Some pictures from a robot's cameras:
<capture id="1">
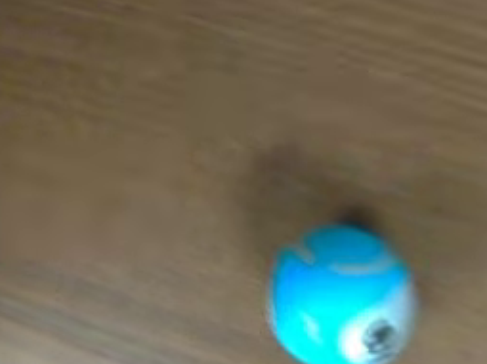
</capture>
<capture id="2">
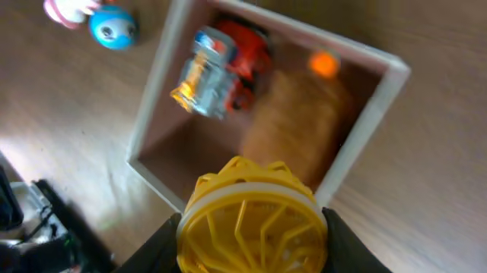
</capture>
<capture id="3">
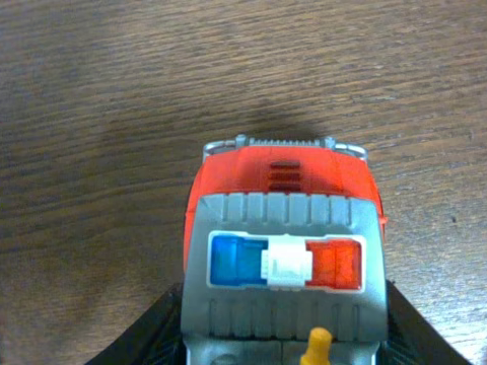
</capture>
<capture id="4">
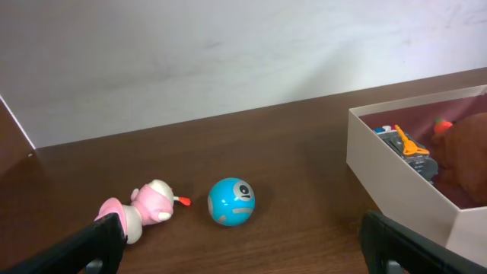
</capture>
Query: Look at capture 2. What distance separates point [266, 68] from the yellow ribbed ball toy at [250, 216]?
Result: Approx. 23.0 cm.
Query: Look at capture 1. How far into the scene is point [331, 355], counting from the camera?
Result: Approx. 23.5 cm.
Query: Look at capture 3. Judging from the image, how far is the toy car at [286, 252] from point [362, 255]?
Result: Approx. 1.6 cm.
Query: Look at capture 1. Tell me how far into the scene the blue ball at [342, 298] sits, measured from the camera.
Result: Approx. 22.9 cm.
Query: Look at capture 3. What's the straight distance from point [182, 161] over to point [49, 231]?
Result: Approx. 6.4 cm.
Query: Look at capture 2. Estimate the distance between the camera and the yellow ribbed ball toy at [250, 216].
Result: Approx. 7.3 cm.
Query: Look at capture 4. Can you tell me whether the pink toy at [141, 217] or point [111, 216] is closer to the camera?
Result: Point [111, 216].
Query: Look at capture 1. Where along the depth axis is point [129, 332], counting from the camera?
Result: Approx. 31.4 cm.
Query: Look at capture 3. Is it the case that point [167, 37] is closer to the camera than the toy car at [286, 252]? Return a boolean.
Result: False
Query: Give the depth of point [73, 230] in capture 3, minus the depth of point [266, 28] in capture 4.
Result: -40.0 cm.
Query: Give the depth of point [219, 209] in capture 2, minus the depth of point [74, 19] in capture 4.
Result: -44.4 cm.
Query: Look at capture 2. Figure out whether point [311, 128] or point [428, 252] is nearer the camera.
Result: Point [311, 128].
